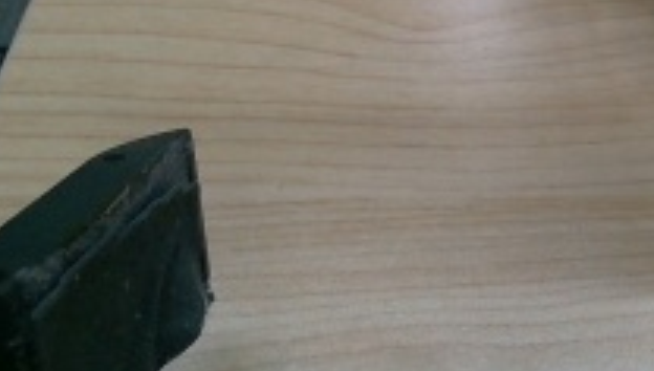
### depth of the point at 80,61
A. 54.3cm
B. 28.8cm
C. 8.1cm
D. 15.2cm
D

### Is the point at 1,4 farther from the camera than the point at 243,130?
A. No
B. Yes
B

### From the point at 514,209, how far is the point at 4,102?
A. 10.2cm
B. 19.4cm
A

